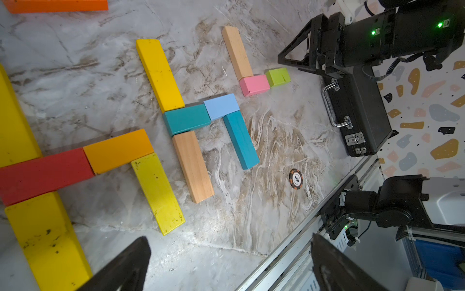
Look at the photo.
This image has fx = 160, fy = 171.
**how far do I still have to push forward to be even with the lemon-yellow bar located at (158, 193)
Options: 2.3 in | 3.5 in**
3.5 in

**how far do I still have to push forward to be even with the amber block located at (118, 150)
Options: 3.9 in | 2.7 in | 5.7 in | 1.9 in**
3.9 in

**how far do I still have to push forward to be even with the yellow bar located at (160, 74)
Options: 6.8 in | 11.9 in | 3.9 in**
6.8 in

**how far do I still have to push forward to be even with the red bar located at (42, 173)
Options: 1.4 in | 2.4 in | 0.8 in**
2.4 in

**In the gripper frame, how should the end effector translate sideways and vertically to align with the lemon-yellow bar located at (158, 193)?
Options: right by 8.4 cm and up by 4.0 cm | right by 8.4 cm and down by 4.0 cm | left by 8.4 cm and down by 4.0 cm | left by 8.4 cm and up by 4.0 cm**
left by 8.4 cm and down by 4.0 cm

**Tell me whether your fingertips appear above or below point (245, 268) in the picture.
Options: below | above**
above

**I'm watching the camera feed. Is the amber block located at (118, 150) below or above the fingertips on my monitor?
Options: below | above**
above

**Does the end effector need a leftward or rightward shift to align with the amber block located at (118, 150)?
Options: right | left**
left

